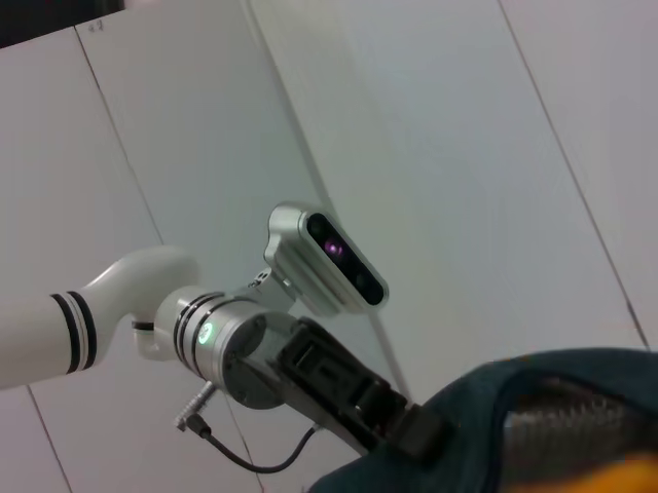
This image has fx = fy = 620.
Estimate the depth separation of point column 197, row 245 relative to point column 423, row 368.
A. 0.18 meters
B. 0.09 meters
A

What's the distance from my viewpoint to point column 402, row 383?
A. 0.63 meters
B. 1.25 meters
B

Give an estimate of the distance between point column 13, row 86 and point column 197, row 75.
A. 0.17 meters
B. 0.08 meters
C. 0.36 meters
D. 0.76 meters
C

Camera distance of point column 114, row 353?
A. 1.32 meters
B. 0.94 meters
A

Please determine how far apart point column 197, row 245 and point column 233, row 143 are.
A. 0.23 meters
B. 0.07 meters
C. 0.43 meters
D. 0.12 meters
A

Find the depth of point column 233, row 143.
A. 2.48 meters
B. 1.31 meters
B

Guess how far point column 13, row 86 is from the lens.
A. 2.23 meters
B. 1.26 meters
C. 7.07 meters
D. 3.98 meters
B

